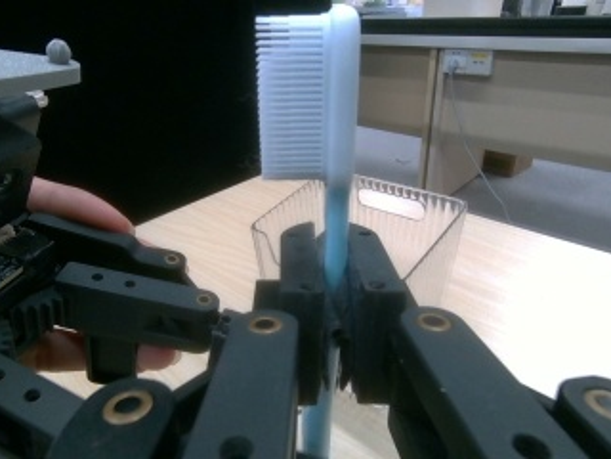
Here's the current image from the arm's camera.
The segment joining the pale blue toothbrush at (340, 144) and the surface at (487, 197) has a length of two hundred thirty-two centimetres.
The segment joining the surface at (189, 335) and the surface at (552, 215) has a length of two hundred twenty-two centimetres.
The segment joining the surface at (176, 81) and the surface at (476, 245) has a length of seventy-nine centimetres.
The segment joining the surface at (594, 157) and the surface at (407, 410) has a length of one hundred seventy-six centimetres.
